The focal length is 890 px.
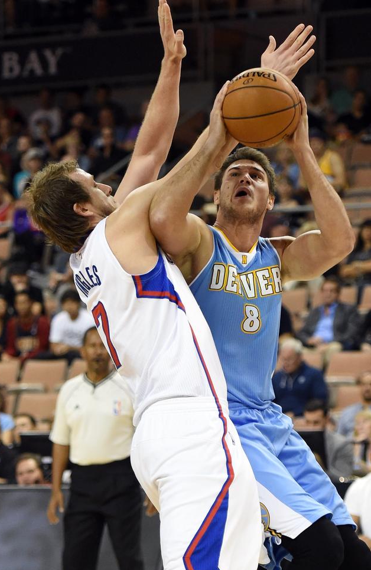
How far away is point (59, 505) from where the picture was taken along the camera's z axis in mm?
7115

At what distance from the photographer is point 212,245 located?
4.16m

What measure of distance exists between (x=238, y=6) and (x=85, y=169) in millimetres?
4589

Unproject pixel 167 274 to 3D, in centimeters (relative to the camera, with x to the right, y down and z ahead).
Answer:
(-8, -5, 371)

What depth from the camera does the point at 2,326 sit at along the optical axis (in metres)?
12.4

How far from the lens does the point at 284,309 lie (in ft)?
31.5

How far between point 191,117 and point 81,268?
12.9 meters

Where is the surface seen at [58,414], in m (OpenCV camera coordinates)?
(-1.03, 1.05, 7.24)

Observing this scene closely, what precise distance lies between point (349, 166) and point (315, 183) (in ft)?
34.3

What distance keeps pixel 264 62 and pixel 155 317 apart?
138 centimetres

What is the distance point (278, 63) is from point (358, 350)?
6517 millimetres

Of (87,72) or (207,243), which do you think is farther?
(87,72)

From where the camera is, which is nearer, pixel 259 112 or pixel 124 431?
pixel 259 112

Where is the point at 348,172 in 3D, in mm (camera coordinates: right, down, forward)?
(2561, -1765, 13987)

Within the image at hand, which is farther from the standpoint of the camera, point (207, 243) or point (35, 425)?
point (35, 425)

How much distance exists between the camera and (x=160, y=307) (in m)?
3.64

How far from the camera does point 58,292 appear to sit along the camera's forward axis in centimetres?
1298

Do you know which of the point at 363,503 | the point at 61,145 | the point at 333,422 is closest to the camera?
the point at 363,503

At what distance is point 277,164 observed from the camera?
1381 cm

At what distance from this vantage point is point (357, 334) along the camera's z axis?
1035cm

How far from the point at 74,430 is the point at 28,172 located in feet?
28.8

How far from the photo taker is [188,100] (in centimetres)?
1728

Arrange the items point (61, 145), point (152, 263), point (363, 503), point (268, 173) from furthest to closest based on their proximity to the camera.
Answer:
point (61, 145) → point (363, 503) → point (268, 173) → point (152, 263)
